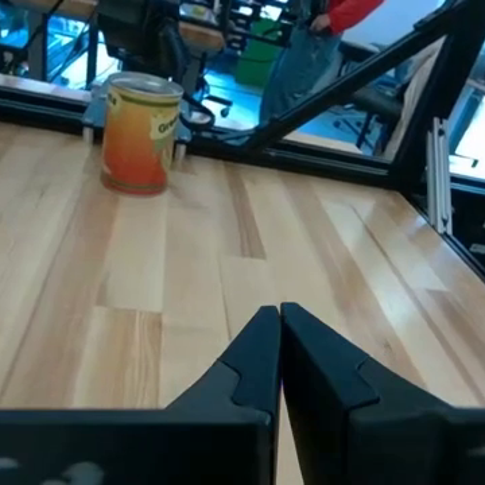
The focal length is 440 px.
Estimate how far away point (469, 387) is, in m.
0.301
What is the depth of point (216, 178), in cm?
49.9
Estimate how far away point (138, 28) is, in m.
0.441
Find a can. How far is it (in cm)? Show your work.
Position in the image: (142, 119)
Opposite edges: (130, 193), (147, 75)
Size in pixels = sqrt((147 - 130)^2 + (193 - 75)^2) = 119 px
True size ≈ 11.0 cm
Depth = focal length * true size / size in pixels = 440 * 11.0 / 119 = 40.7 cm
